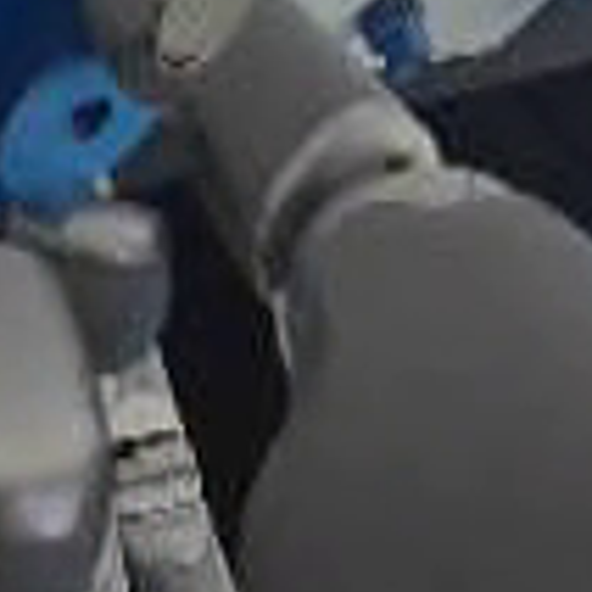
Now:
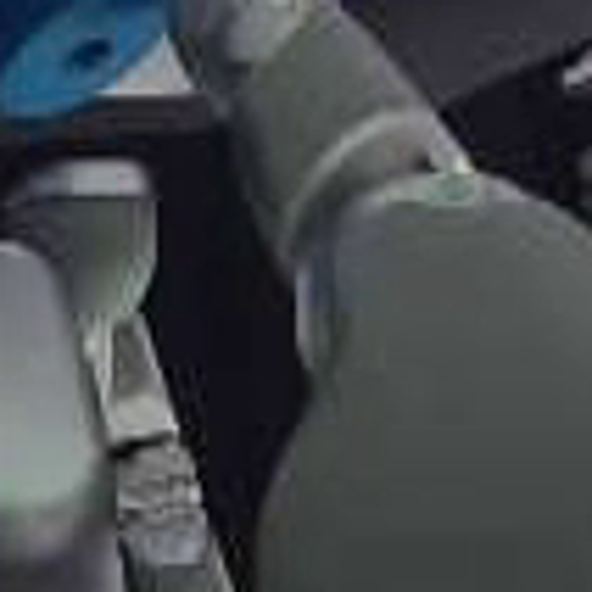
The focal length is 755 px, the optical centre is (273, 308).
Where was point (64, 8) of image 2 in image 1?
moved
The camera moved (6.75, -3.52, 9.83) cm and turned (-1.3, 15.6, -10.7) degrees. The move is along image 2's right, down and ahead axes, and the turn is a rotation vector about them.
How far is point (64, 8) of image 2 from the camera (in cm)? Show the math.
In image 1: it moved, so can't triangulate
Depth by eye ≈ 11.1 cm
